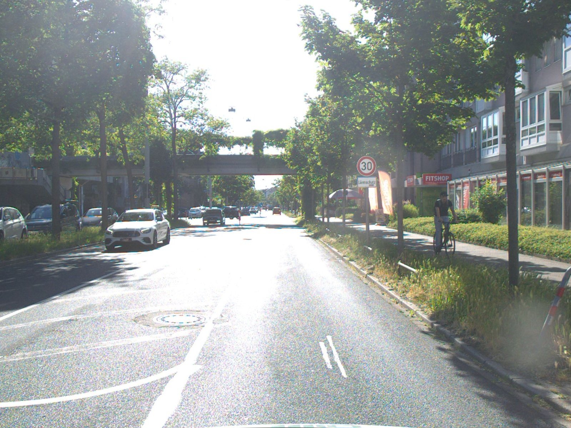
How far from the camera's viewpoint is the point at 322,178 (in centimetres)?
3174

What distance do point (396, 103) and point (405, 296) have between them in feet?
15.7

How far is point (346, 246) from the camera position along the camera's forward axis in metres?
21.1

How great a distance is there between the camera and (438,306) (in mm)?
8650

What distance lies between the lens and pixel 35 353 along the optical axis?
6154mm

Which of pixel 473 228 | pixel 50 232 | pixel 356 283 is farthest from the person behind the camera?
pixel 50 232

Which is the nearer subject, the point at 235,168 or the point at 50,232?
the point at 50,232

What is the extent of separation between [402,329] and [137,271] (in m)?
8.13

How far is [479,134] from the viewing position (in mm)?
36960

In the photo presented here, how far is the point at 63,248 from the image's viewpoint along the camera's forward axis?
2169 cm

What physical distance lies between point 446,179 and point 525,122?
33.5 meters

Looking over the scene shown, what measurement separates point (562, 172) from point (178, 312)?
62.3 feet

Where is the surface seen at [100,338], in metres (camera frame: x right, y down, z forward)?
(-2.16, 1.39, 6.75)

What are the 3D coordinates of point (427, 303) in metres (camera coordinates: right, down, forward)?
(2.31, 1.39, 9.34)

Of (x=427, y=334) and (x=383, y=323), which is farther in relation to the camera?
(x=383, y=323)

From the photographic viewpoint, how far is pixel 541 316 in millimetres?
6644

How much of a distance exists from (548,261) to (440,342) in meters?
8.89

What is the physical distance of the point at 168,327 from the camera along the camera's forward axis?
298 inches

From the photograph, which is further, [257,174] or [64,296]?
[257,174]

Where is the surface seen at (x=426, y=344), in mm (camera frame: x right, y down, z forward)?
(1699, 1496, 6952)

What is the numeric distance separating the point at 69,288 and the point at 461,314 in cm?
770

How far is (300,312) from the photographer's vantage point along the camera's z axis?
886 cm

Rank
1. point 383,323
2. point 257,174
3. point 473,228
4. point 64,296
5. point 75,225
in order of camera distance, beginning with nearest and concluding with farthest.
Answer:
point 383,323
point 64,296
point 473,228
point 75,225
point 257,174
